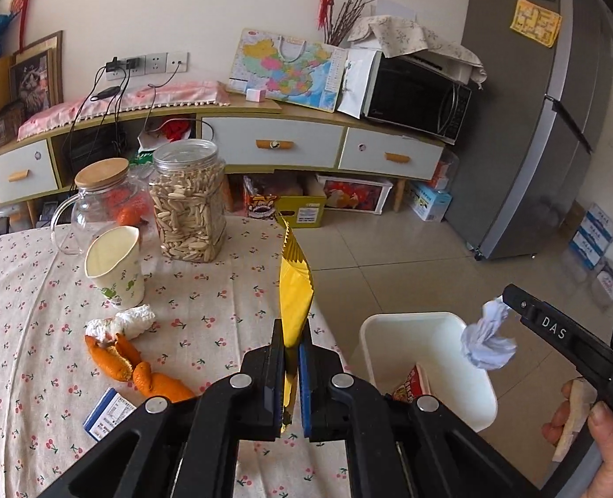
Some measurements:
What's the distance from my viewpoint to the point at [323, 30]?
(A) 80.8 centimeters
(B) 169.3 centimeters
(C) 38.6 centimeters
A
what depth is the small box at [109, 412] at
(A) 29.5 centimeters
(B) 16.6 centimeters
B
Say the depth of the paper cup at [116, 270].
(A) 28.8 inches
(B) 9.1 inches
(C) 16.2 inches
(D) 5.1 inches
B
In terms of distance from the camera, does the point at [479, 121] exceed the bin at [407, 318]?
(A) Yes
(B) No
A
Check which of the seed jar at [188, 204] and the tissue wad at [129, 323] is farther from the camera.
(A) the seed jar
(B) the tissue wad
A
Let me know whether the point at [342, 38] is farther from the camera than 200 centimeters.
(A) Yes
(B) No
B
